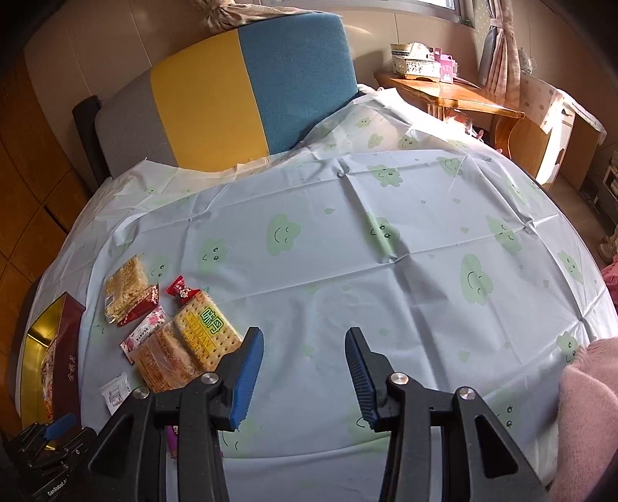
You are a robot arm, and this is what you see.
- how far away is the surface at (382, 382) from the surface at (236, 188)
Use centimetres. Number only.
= 37.5
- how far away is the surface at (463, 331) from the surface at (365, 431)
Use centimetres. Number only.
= 12.8
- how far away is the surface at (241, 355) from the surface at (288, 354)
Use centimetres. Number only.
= 12.4
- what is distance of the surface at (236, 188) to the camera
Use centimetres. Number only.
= 37.3
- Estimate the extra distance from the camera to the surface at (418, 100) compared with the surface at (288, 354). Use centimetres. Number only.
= 37.3
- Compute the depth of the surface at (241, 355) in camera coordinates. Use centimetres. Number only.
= 9.1
